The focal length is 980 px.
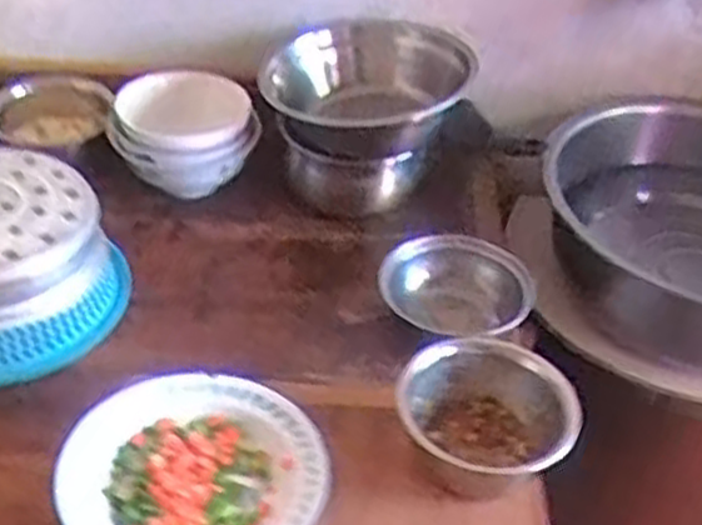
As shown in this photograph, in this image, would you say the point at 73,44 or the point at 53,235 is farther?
the point at 73,44

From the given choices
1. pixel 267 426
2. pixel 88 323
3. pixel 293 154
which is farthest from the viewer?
pixel 293 154

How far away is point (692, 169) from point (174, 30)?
2.059 ft

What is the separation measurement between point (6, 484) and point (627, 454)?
0.67 metres

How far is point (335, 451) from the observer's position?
0.77m

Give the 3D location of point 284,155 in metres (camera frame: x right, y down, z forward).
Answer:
(-0.068, -0.110, 1.016)

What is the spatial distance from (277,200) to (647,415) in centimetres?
45.1

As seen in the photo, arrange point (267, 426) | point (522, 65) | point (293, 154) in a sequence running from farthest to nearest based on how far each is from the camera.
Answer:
point (522, 65), point (293, 154), point (267, 426)

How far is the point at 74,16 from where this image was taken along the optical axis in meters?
1.07

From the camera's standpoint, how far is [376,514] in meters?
0.74

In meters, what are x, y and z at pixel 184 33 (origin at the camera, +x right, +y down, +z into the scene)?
(-0.177, -0.245, 1.053)

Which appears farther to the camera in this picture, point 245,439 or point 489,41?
point 489,41

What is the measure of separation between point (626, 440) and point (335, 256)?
1.261ft

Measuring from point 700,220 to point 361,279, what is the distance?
0.39 m

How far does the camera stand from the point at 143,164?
1.01 m

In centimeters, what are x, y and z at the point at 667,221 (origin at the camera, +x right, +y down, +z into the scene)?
(35.5, -4.5, 109.1)

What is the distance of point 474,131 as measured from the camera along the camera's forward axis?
40.01 inches

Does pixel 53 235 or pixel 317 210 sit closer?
pixel 53 235

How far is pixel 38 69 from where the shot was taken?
1.12 m

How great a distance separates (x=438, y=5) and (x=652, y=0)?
23.2cm

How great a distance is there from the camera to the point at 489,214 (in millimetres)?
1094

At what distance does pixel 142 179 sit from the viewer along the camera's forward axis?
1.04 meters

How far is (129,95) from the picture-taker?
1.03 m
